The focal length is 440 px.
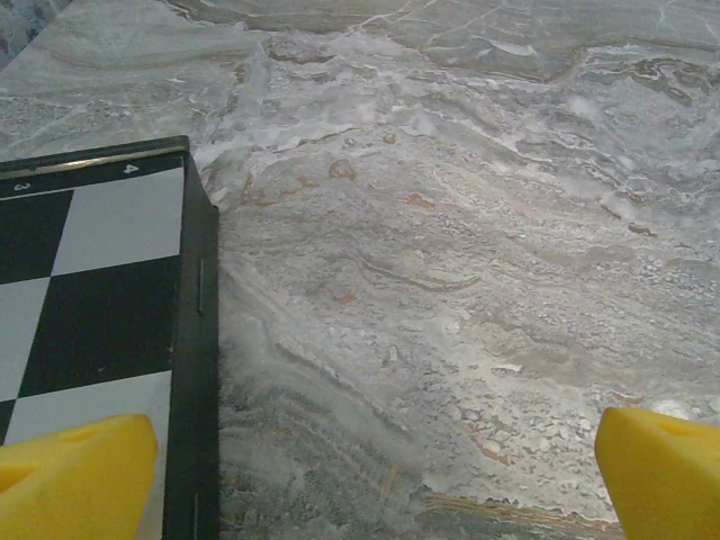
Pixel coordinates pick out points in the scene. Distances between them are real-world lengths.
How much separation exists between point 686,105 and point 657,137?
3.8cm

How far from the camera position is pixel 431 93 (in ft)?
0.848

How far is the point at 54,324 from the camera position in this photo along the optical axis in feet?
0.418

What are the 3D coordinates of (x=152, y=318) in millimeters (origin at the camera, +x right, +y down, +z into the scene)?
(-62, 14, 128)

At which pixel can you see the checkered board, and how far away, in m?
[90,304], 0.131 m

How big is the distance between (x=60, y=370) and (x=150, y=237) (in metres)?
0.048

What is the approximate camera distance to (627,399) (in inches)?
5.98

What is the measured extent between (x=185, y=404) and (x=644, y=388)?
0.490 feet

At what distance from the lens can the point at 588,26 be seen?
0.977 ft

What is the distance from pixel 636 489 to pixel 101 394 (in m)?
0.124

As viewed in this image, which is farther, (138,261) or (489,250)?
(489,250)

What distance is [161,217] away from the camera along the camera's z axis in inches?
5.95

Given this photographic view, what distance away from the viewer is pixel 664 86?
0.836 ft

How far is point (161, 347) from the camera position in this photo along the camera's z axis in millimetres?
123

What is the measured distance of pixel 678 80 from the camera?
0.257 metres

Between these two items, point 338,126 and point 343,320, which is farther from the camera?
point 338,126

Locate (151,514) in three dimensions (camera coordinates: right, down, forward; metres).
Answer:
(-0.048, 0.055, 0.099)
